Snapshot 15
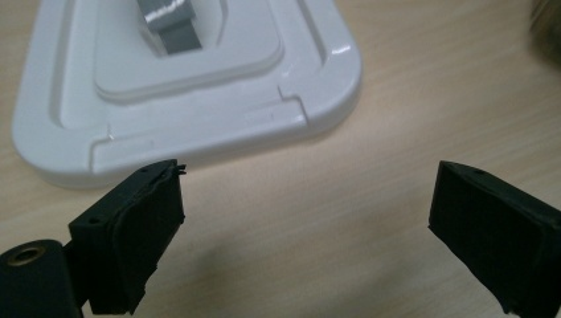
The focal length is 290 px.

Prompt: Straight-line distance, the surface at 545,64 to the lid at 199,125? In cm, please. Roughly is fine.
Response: 18 centimeters

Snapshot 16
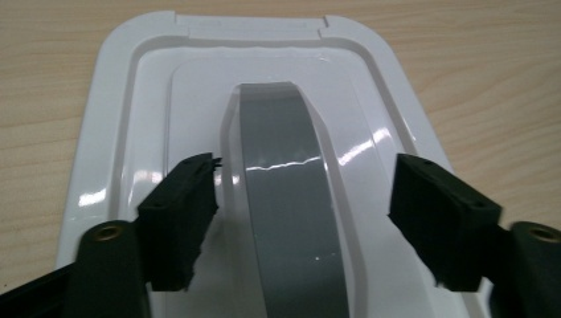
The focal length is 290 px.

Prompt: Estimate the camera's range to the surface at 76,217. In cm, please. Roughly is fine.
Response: 11 centimeters

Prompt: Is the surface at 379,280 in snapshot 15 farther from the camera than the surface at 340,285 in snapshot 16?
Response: yes

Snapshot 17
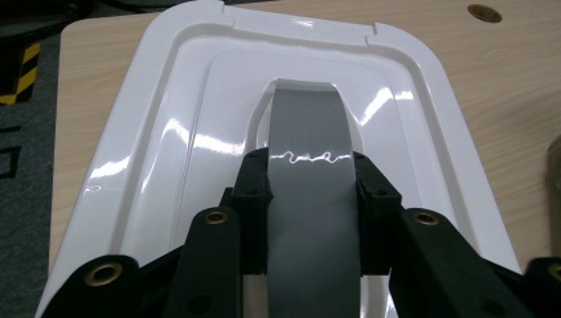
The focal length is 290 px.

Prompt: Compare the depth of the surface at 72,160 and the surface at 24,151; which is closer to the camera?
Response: the surface at 72,160

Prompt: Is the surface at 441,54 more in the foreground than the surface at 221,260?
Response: no

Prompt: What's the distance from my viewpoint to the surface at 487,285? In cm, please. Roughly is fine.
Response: 5 centimeters

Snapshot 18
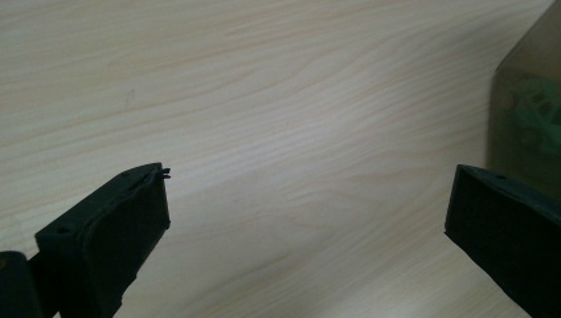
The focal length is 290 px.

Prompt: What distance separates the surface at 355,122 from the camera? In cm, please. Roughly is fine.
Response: 23 centimeters

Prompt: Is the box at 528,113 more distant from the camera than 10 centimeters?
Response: yes

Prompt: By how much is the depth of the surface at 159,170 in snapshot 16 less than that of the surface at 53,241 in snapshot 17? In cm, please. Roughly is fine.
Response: 5 centimeters

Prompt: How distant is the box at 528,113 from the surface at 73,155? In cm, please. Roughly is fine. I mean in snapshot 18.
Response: 34 centimeters

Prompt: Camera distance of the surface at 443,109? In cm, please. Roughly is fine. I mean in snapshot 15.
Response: 14 centimeters

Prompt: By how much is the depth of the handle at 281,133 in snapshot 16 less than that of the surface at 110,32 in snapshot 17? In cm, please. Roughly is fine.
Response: 21 centimeters

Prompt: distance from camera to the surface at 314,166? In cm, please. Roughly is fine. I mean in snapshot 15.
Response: 13 centimeters

